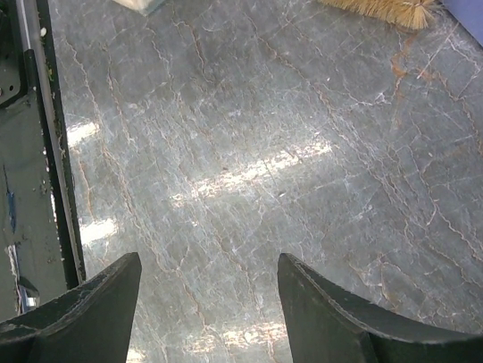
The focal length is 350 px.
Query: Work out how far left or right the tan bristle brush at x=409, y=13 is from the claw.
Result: Should be 12.4 cm to the right.
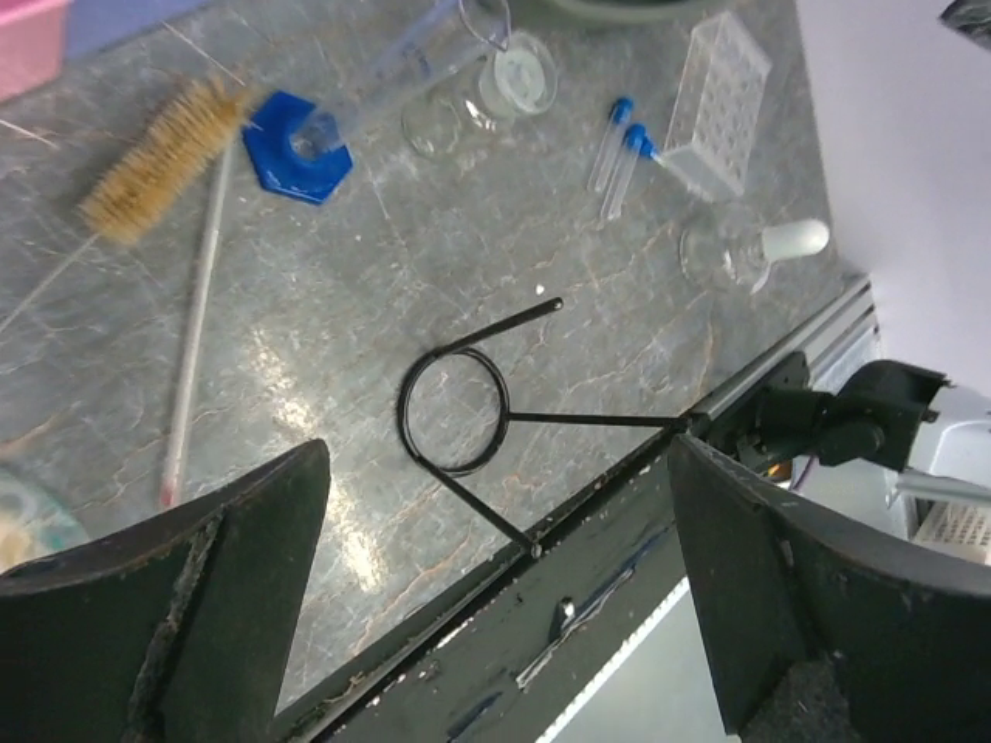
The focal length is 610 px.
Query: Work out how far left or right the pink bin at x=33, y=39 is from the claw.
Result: Should be 16.2 cm to the left.
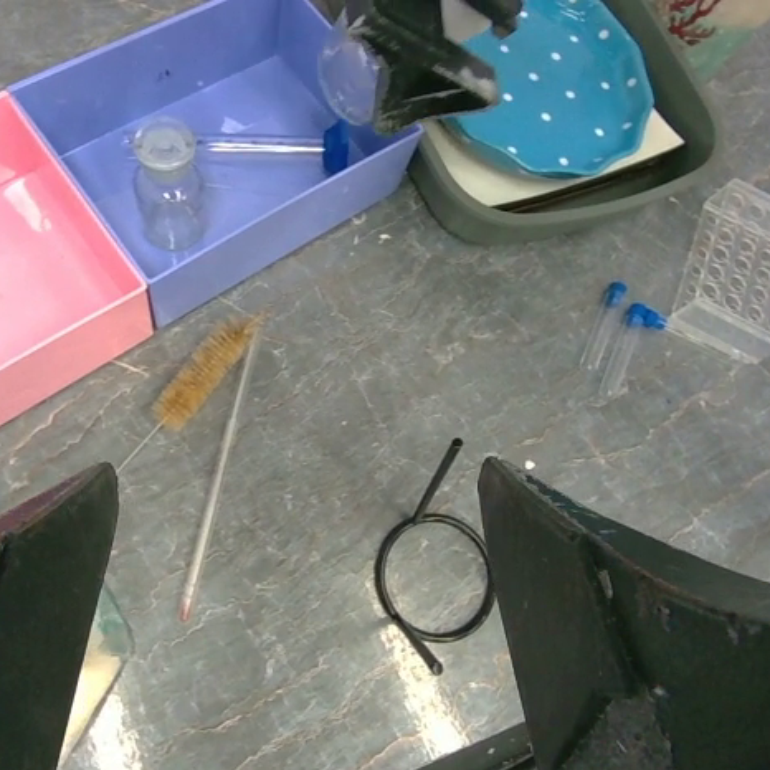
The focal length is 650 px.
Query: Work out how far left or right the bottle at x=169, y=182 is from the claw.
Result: Should be 8.3 cm to the left.
